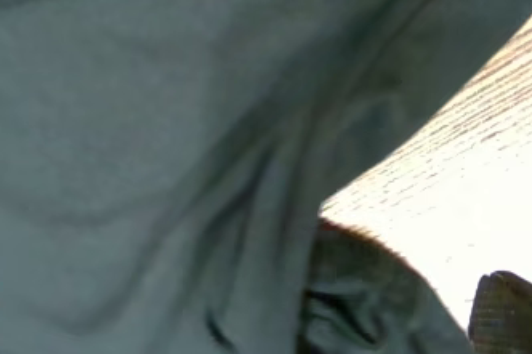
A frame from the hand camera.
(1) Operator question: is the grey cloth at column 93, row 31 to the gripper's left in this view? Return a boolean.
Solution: true
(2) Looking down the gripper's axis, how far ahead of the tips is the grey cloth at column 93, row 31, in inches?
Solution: 5.2 inches
